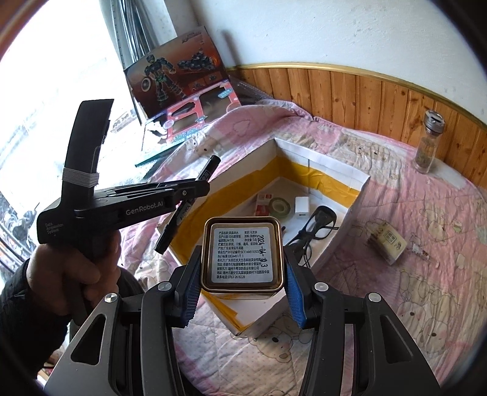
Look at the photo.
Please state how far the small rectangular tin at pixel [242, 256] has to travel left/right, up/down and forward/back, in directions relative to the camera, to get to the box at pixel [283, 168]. Right by 10.0 cm, up by 11.2 cm, forward by 33.4 cm.
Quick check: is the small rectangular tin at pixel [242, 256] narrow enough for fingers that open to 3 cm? Nope.
